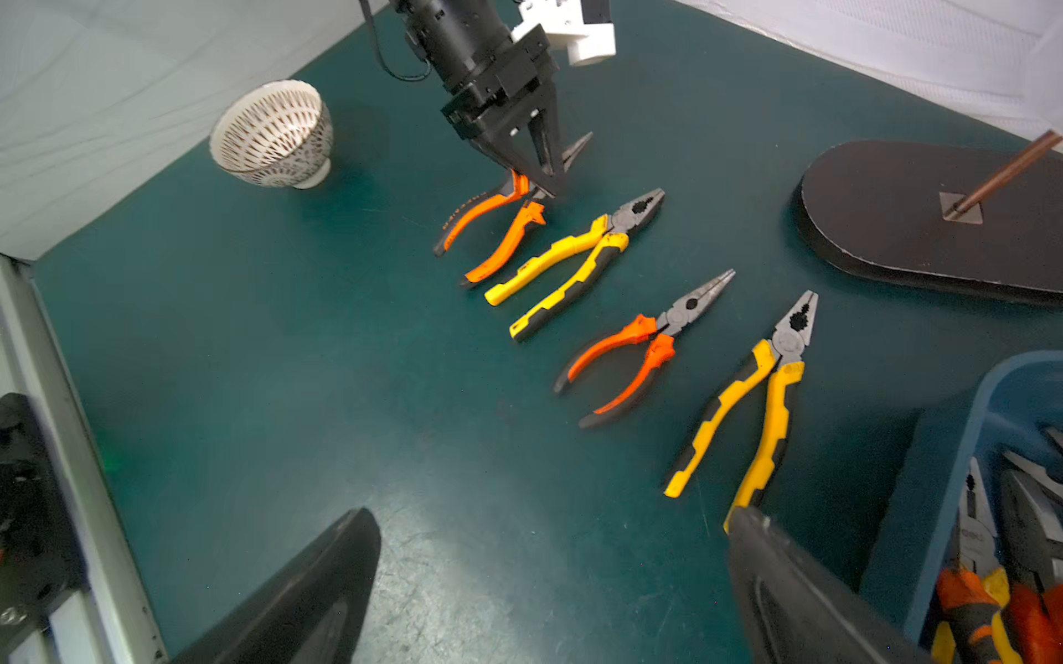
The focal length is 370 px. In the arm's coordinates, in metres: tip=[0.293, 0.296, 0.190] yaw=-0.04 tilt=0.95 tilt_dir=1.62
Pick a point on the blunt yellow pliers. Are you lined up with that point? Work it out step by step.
Blunt yellow pliers: at (551, 257)
Spot straight below the gripper: (578, 535)
Gap right in the image ≈ -0.017 m
Gap up in the image ≈ 0.204 m
Image right, in the arm's axes = (cos(yaw), sin(yaw)) = (cos(-0.04), sin(-0.04)) = (0.999, -0.040)
Image up, in the arm's axes = (-sin(yaw), cos(yaw)) = (0.040, 0.999)
Move = gap right * image right + gap up * image up = -0.017 * (0.999, -0.040) + 0.204 * (0.040, 0.999) = (-0.009, 0.204) m
Goal = tip + move = (0.293, 0.296) + (-0.009, 0.204) = (0.284, 0.500) m
Length of the move = sqrt((-0.009)^2 + 0.204^2) = 0.204 m
Lined up (within 0.02 m)? 0.204 >= 0.02, so no
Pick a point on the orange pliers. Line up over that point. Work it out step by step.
Orange pliers: at (517, 240)
Spot straight below the gripper: (578, 535)
Gap right in the image ≈ -0.048 m
Gap up in the image ≈ 0.223 m
Image right, in the arm's axes = (cos(yaw), sin(yaw)) = (cos(-0.04), sin(-0.04)) = (0.999, -0.040)
Image up, in the arm's axes = (-sin(yaw), cos(yaw)) = (0.040, 0.999)
Move = gap right * image right + gap up * image up = -0.048 * (0.999, -0.040) + 0.223 * (0.040, 0.999) = (-0.039, 0.225) m
Goal = tip + move = (0.293, 0.296) + (-0.039, 0.225) = (0.254, 0.521) m
Length of the move = sqrt((-0.039)^2 + 0.225^2) = 0.228 m
Lined up before moving (within 0.02 m)? 0.228 >= 0.02, so no
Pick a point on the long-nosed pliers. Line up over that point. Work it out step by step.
Long-nosed pliers: at (661, 351)
Spot straight below the gripper: (578, 535)
Gap right in the image ≈ 0.066 m
Gap up in the image ≈ 0.116 m
Image right, in the arm's axes = (cos(yaw), sin(yaw)) = (cos(-0.04), sin(-0.04)) = (0.999, -0.040)
Image up, in the arm's axes = (-sin(yaw), cos(yaw)) = (0.040, 0.999)
Move = gap right * image right + gap up * image up = 0.066 * (0.999, -0.040) + 0.116 * (0.040, 0.999) = (0.071, 0.113) m
Goal = tip + move = (0.293, 0.296) + (0.071, 0.113) = (0.364, 0.409) m
Length of the move = sqrt(0.071^2 + 0.113^2) = 0.133 m
Lined up before moving (within 0.02 m)? 0.133 >= 0.02, so no
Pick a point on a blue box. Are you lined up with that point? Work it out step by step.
Blue box: at (949, 459)
Spot straight below the gripper: (578, 535)
Gap right in the image ≈ 0.197 m
Gap up in the image ≈ 0.036 m
Image right, in the arm's axes = (cos(yaw), sin(yaw)) = (cos(-0.04), sin(-0.04)) = (0.999, -0.040)
Image up, in the arm's axes = (-sin(yaw), cos(yaw)) = (0.040, 0.999)
Move = gap right * image right + gap up * image up = 0.197 * (0.999, -0.040) + 0.036 * (0.040, 0.999) = (0.198, 0.028) m
Goal = tip + move = (0.293, 0.296) + (0.198, 0.028) = (0.491, 0.324) m
Length of the move = sqrt(0.198^2 + 0.028^2) = 0.200 m
Lined up (within 0.02 m)? 0.200 >= 0.02, so no
